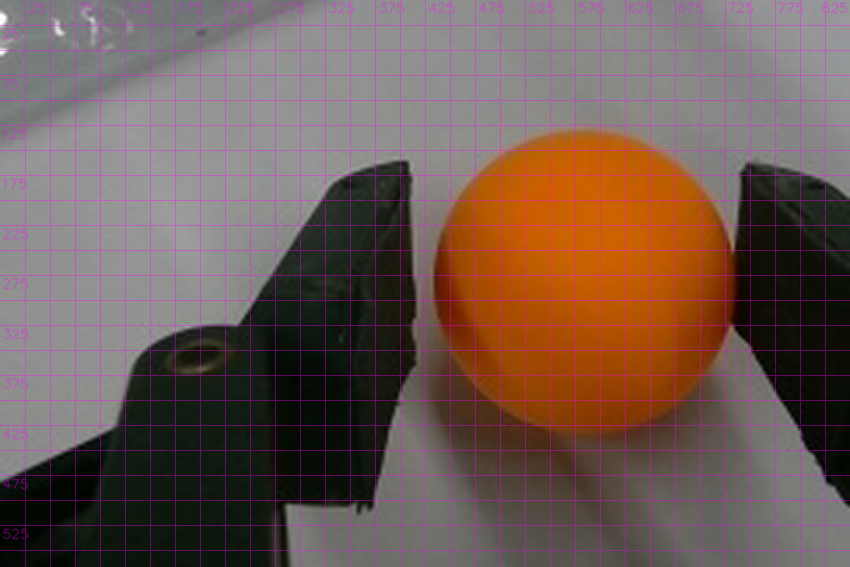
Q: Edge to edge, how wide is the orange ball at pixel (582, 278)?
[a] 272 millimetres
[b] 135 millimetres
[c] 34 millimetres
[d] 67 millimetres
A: [c]
